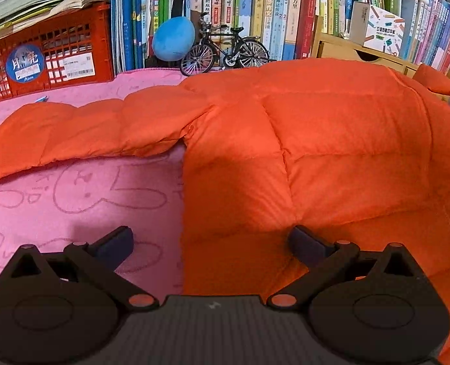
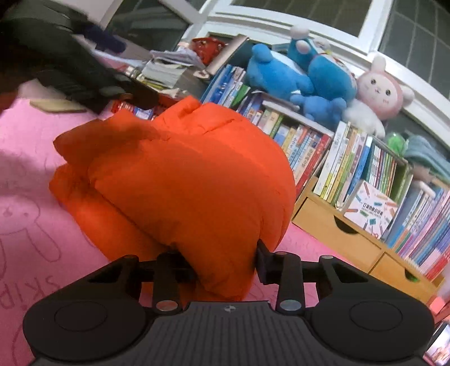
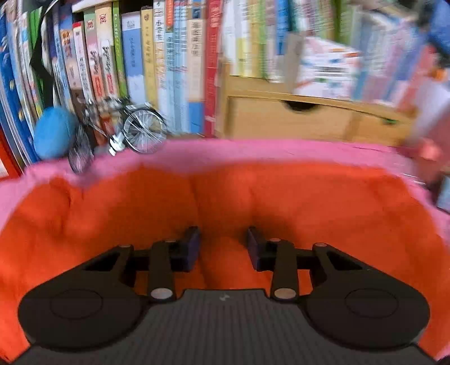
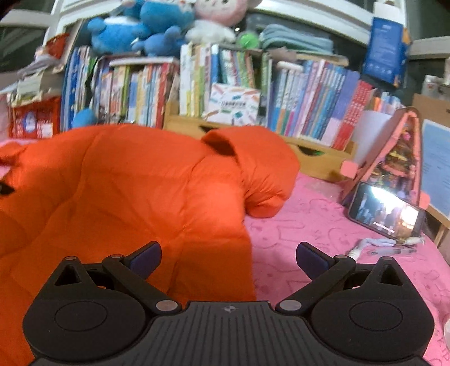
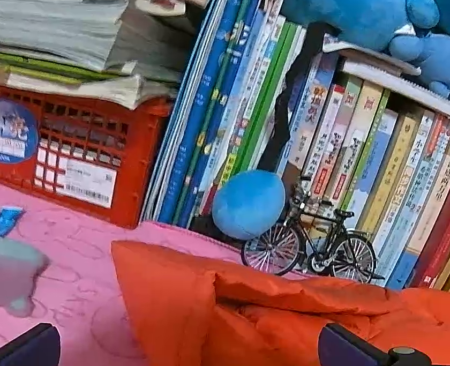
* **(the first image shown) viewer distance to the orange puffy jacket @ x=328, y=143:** 6.3 in
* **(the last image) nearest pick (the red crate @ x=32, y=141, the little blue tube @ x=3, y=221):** the little blue tube
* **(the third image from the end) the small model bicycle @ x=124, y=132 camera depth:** 10.8 in
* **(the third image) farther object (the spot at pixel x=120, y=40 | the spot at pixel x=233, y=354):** the spot at pixel x=120, y=40
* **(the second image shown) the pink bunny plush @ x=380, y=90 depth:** 16.6 in
